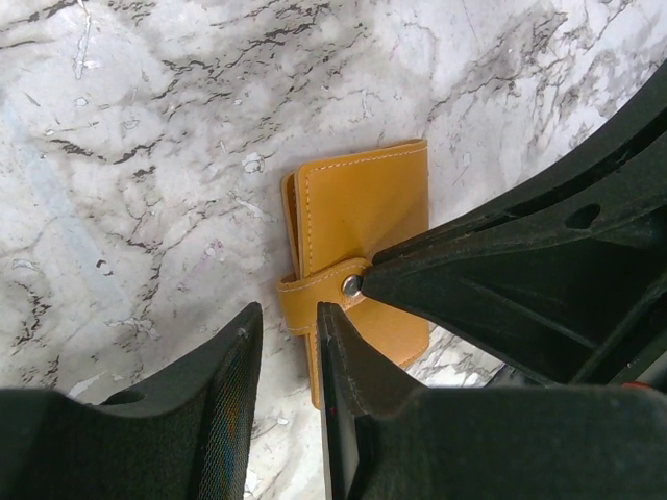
Question: How far from the camera would you say the spot at (142, 114) is in cm?
Answer: Looking through the camera, the spot at (142, 114) is about 13.3 cm away.

Question: How far apart are the spot at (512, 70) and the spot at (348, 302) in real space, point to point in cm?
Answer: The segment joining the spot at (512, 70) and the spot at (348, 302) has a length of 16.7 cm.

Question: Is the distance from the camera to the spot at (512, 70) smaller than the distance from the camera to the spot at (619, 405)? Yes or no?
Answer: No

Question: What distance is the spot at (508, 351) from the camera at in cm?
Answer: Seen from the camera, the spot at (508, 351) lies at a depth of 16.3 cm.

Question: Depth reading at the spot at (288, 196) in cm?
Answer: From the viewpoint of this photo, the spot at (288, 196) is 16.8 cm away.

Question: The spot at (72, 118) — depth in cm?
Answer: In camera coordinates, the spot at (72, 118) has a depth of 12.1 cm.

Question: Please report the distance between the lens and the spot at (348, 302). Use cm.
Answer: The spot at (348, 302) lies at roughly 18.0 cm from the camera.

